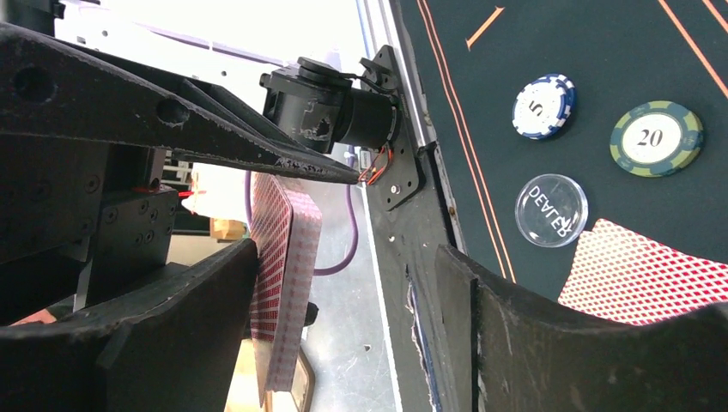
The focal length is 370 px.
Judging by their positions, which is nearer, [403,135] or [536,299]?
[536,299]

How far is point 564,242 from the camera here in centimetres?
24.0

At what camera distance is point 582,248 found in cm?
23.0

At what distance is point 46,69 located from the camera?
0.081m

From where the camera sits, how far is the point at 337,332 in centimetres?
51.2

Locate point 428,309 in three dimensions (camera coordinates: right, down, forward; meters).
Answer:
(0.066, 0.102, 0.356)

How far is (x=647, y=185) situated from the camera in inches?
7.96

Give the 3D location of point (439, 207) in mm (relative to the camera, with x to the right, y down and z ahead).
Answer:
(76, 3, 353)

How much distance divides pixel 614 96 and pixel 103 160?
265 millimetres

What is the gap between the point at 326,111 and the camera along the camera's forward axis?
350mm

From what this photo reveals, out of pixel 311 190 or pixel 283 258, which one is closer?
pixel 283 258

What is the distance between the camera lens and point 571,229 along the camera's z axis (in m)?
0.237

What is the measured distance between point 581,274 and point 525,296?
0.174m

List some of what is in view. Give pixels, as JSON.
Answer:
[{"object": "clear dealer button", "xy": [551, 210]}]

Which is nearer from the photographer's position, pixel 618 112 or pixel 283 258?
pixel 283 258

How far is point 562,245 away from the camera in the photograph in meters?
0.242

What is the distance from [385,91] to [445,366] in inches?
11.63

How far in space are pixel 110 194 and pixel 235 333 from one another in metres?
0.077
